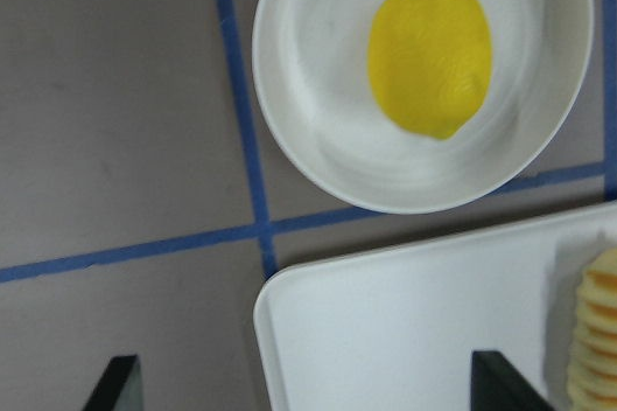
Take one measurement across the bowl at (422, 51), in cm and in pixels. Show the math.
True size ≈ 19.7 cm
Endpoints: (252, 51), (589, 51)
Size in pixels = 589 - 252 = 337 px
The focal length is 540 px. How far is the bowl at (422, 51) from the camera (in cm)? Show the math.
Distance = focal length × true size / size in pixels = 540 × 19.7 / 337 = 31.6 cm
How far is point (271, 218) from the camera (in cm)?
36.0
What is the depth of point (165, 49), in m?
0.326
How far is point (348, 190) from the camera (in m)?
0.333
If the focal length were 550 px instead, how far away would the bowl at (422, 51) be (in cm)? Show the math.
Distance = focal length × true size / size in pixels = 550 × 19.7 / 337 = 32.2 cm
